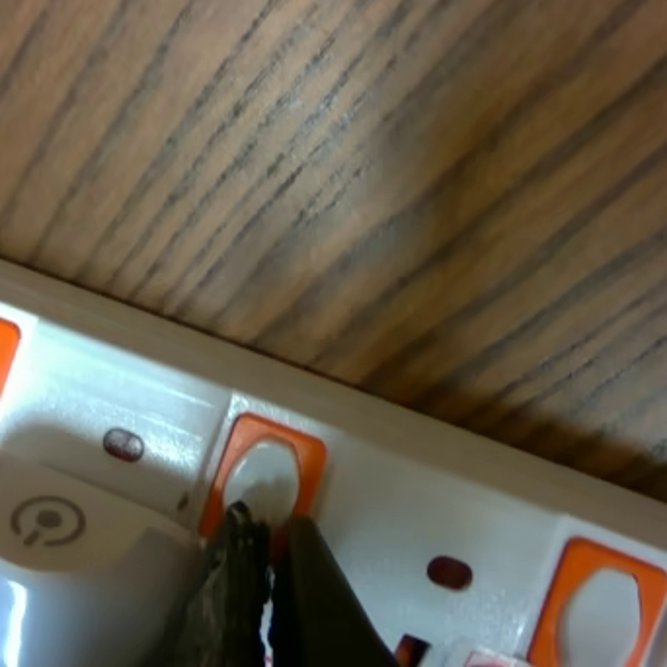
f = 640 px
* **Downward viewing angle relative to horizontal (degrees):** 70
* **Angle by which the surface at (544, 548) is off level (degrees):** 23
